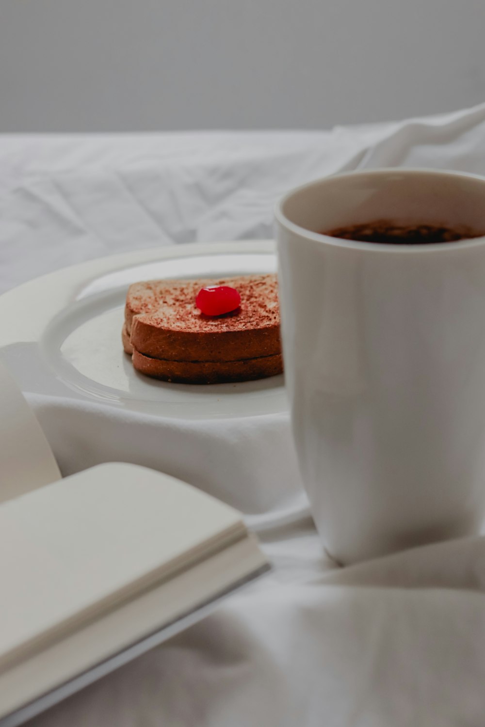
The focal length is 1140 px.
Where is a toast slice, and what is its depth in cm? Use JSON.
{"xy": [201, 334], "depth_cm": 54.6}
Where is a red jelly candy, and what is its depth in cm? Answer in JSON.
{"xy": [218, 299], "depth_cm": 56.4}
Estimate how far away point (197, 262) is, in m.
0.656
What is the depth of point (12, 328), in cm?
56.1
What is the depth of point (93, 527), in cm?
39.8
